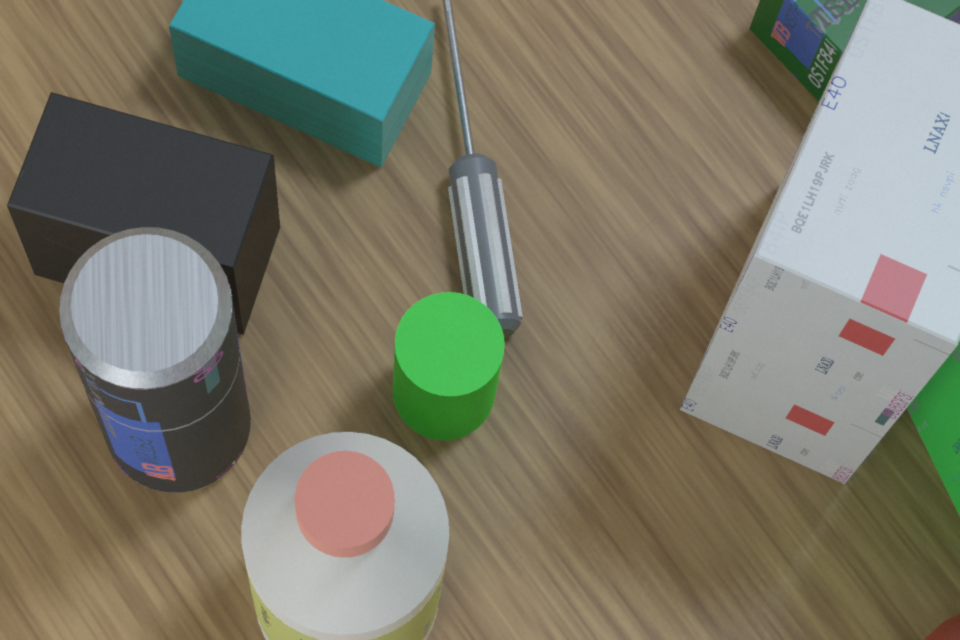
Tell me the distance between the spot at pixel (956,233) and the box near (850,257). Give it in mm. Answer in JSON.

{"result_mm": 34}

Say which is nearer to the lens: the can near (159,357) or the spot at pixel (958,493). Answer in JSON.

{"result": "can near (159,357)"}

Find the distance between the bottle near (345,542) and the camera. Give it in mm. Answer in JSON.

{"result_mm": 648}

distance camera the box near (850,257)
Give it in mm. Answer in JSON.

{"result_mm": 658}

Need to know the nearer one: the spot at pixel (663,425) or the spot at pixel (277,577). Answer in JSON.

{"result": "spot at pixel (277,577)"}

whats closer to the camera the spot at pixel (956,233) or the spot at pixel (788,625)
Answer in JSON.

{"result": "spot at pixel (956,233)"}

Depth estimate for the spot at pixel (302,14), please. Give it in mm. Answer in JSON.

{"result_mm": 807}

